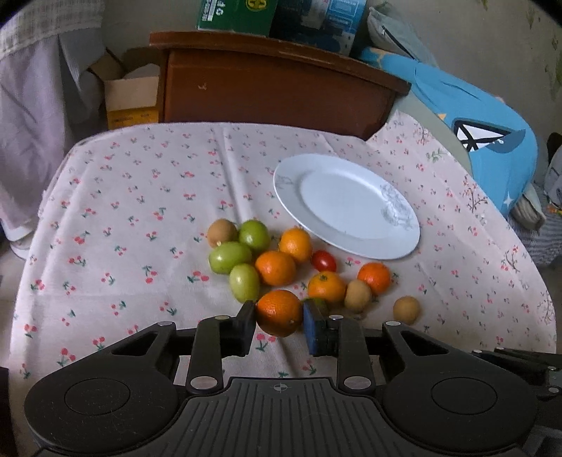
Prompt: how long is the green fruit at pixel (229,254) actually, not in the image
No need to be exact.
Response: From one end to the other, the green fruit at pixel (229,254) is roughly 35 mm.

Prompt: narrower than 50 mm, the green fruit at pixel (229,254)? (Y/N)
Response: Y

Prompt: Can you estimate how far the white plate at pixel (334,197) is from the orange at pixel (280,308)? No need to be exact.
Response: The orange at pixel (280,308) and the white plate at pixel (334,197) are 225 mm apart.

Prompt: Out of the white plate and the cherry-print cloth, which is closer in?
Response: In the depth comparison of the white plate and the cherry-print cloth, the closer one is the cherry-print cloth.

